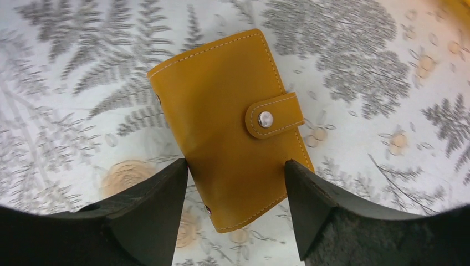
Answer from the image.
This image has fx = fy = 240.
| which farther the bench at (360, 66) or the snap | the bench |
| 3D dist the card holder at (227, 127) to the snap at (265, 119) | 22 mm |
